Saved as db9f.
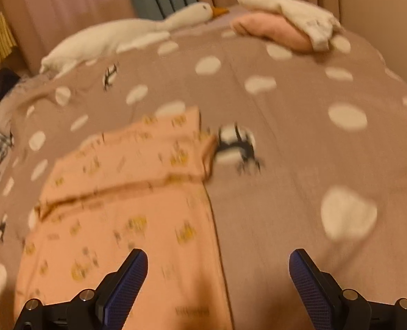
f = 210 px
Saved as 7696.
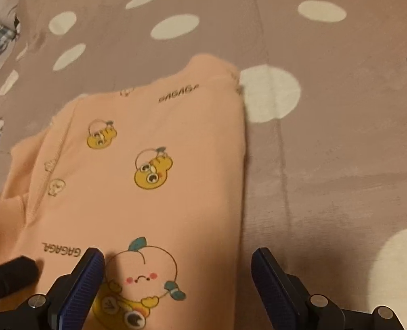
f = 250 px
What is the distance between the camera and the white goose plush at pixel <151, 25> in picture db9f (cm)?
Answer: 79.3 centimeters
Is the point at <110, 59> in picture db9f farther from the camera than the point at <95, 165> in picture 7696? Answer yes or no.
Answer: yes
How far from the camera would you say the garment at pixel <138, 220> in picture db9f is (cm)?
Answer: 24.7 centimeters
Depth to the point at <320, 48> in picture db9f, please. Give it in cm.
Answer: 42.1 centimeters
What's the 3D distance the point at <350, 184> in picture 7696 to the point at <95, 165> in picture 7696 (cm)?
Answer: 16.3 centimeters
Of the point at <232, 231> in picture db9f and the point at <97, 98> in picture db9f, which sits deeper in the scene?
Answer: the point at <97, 98> in picture db9f
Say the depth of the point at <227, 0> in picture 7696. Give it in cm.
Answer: 32.3 centimeters
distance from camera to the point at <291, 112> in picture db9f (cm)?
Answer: 32.7 centimeters
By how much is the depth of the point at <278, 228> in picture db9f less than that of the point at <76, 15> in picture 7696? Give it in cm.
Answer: 24.7 centimeters
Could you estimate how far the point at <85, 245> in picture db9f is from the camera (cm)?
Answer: 24.2 centimeters
